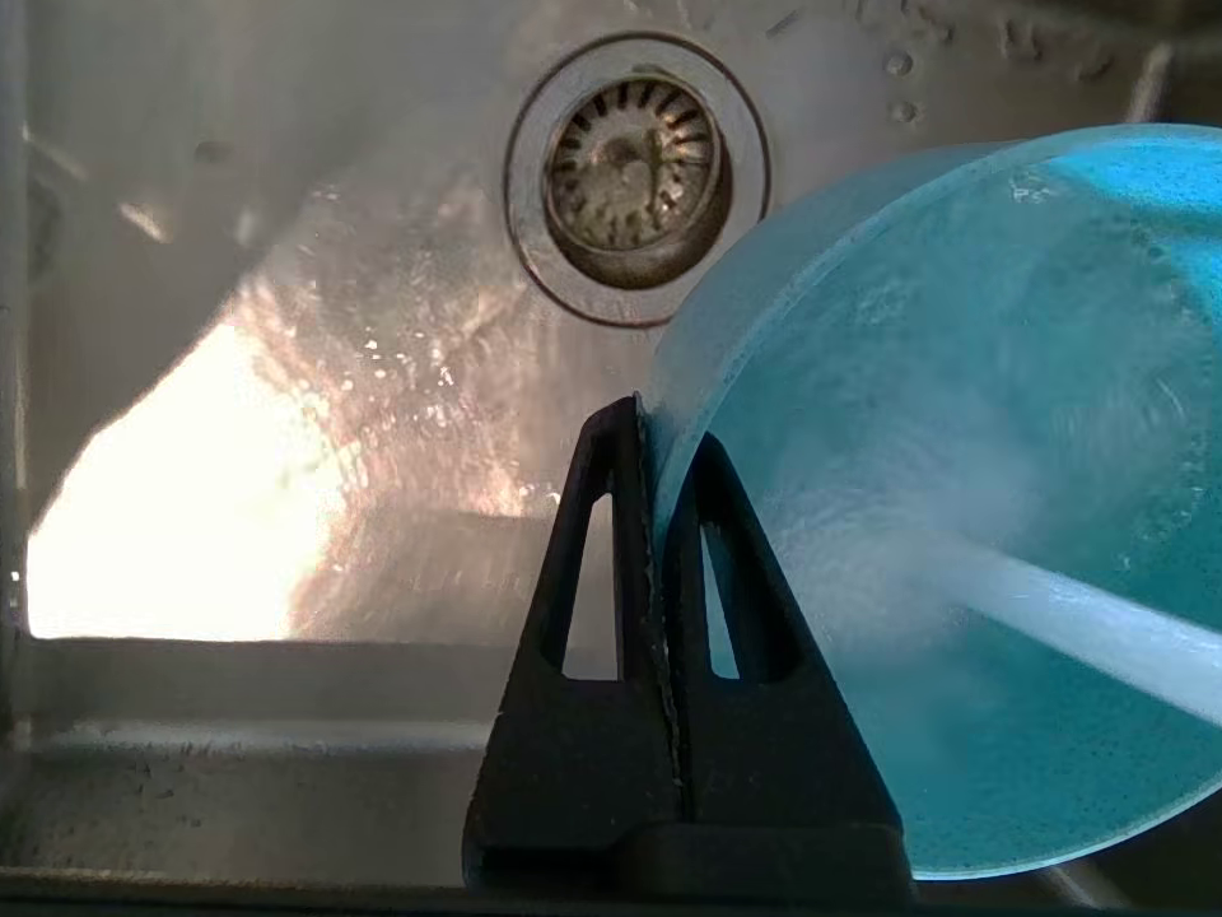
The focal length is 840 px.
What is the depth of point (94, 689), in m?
0.339
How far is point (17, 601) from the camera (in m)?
0.329
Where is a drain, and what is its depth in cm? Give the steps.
Pixel: (637, 170)
Edges: (535, 279), (722, 71)
Span in the image = sqrt((722 - 535)^2 + (279 - 71)^2) = 280 px
True span: about 11.5 cm
Depth = focal length * true span / span in the image = 840 * 11.5 / 280 = 34.5 cm
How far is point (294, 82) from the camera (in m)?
0.305
